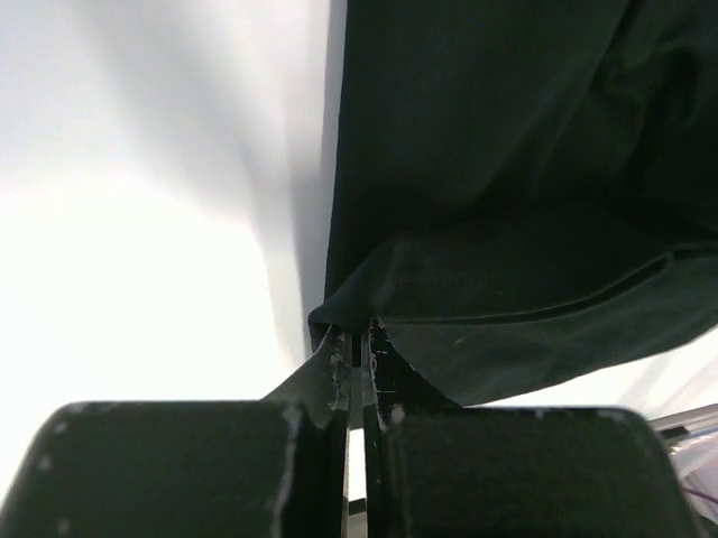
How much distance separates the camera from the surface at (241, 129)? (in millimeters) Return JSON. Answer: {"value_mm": 127}
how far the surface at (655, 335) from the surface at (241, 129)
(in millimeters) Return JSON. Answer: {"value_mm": 292}
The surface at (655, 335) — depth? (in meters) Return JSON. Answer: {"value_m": 0.284}
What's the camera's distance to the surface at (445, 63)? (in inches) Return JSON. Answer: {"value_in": 5.1}
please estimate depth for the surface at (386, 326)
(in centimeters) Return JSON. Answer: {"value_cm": 18.9}
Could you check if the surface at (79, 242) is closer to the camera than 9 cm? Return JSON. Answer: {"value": false}
